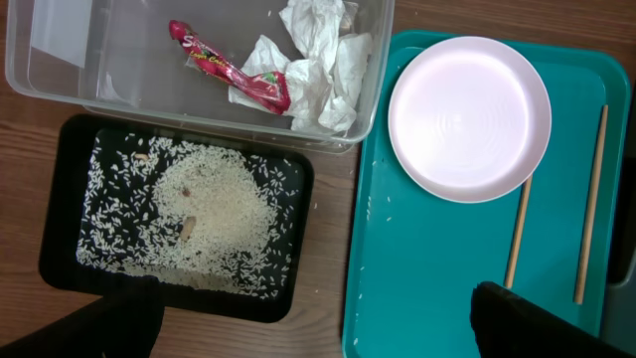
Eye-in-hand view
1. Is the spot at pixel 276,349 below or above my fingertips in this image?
below
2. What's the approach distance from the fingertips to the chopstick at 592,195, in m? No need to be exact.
0.27 m
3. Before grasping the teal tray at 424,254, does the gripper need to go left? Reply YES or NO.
NO
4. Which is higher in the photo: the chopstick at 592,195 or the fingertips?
the chopstick at 592,195
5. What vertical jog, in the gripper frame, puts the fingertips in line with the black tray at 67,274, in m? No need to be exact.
0.19 m down
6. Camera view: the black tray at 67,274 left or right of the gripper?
left
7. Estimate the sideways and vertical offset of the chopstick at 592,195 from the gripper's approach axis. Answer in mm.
331 mm right and 114 mm down
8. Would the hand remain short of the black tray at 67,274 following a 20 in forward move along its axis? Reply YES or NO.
NO
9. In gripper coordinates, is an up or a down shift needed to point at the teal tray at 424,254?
down
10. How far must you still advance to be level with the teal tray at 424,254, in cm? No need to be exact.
24 cm
